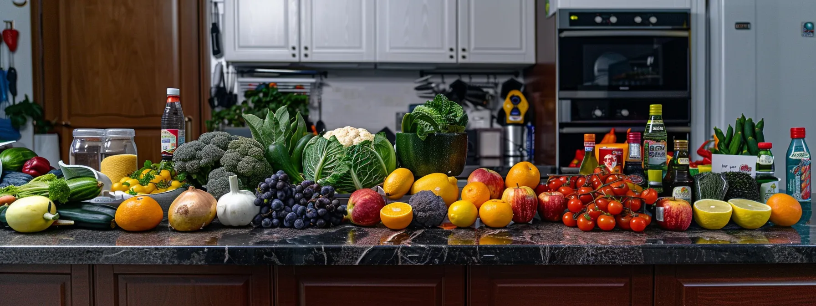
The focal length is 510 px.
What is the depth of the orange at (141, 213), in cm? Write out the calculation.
Edge pixels: (115, 213), (163, 213)
True size ≈ 11.1 cm
Apparent size = 163 - 115 = 48 px
Depth = focal length × true size / apparent size = 510 × 11.1 / 48 = 117.9 cm
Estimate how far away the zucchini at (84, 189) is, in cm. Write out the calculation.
Edge pixels: (69, 190), (103, 185)
True size ≈ 8.4 cm
Apparent size = √((103 - 69)² + (190 - 185)²) = 34 px
Depth = focal length × true size / apparent size = 510 × 8.4 / 34 = 126.0 cm
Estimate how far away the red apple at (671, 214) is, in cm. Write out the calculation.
Edge pixels: (654, 213), (692, 213)
True size ≈ 8.9 cm
Apparent size = 692 - 654 = 38 px
Depth = focal length × true size / apparent size = 510 × 8.9 / 38 = 119.4 cm
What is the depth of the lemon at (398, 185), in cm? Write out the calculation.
Edge pixels: (385, 195), (412, 173)
True size ≈ 9.5 cm
Apparent size = √((412 - 385)² + (195 - 173)²) = 35 px
Depth = focal length × true size / apparent size = 510 × 9.5 / 35 = 138.4 cm
